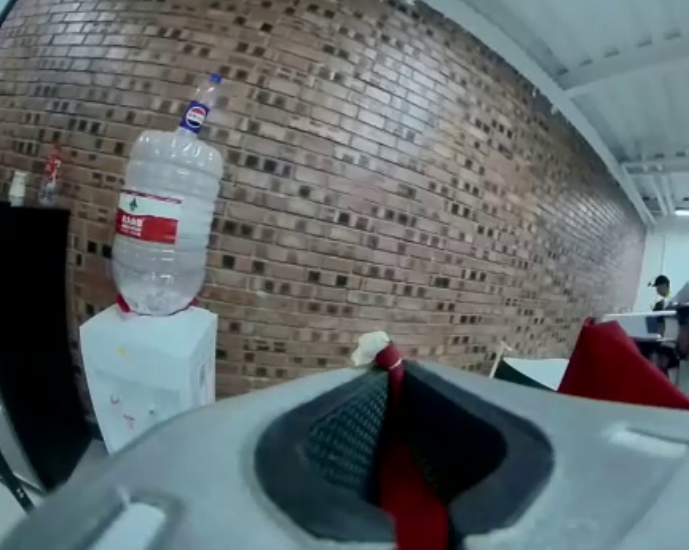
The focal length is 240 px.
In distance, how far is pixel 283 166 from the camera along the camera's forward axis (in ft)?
2.710

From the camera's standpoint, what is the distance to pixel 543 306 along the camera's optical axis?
136.5cm

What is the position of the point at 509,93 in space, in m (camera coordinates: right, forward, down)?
(0.931, 0.965, -1.075)

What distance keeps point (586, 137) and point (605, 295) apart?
1.761 meters

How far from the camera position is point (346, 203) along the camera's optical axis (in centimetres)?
90.6

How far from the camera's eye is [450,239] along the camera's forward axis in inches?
41.38

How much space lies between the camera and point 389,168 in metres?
0.914

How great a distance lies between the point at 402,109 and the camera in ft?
2.845

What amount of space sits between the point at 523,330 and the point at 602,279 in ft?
4.843

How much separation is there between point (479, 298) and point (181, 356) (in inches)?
50.38

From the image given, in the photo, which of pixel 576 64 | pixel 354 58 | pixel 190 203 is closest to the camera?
pixel 190 203

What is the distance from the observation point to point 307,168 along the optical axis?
0.845 meters

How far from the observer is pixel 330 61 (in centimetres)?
76.0

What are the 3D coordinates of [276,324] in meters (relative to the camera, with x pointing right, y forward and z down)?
(-0.262, 0.942, 0.191)

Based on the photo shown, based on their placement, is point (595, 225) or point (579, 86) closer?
point (579, 86)

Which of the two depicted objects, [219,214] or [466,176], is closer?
[219,214]

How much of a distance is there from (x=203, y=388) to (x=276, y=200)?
2.128ft
